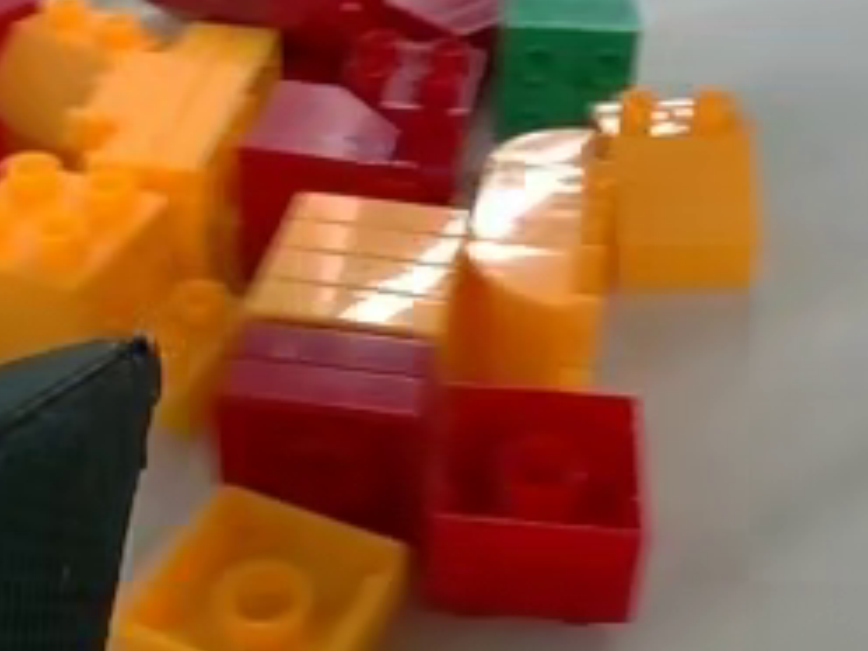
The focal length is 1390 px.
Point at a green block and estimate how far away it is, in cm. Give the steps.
Location: (568, 19)
Endpoints: (500, 49), (633, 56)
Size in the image = sqrt((633 - 500)^2 + (56 - 49)^2) = 133 px
Real size: about 3.0 cm
Depth = focal length * real size / size in the image = 1390 * 3.0 / 133 = 31.4 cm
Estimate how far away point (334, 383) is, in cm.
19.7
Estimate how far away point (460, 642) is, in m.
0.20
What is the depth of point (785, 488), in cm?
23.9
